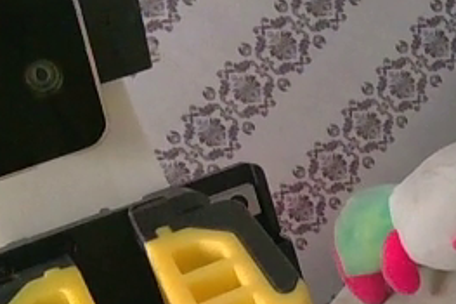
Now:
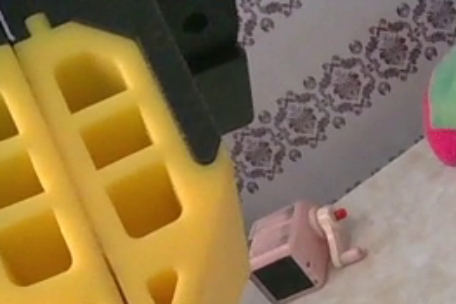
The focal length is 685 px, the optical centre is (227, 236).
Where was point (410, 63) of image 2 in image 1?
[318, 216]
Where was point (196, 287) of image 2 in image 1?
moved
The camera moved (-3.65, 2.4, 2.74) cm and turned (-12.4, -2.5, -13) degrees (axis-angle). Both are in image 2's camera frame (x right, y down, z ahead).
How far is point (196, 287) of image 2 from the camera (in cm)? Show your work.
Same point in image 1: it moved, so can't triangulate
Depth ≈ 10.4 cm
